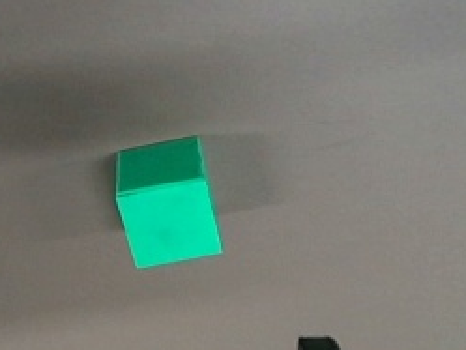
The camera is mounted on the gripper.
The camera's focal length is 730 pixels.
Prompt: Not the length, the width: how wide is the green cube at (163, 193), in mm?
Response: 35 mm

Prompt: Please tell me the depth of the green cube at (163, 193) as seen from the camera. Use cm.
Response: 27.7 cm

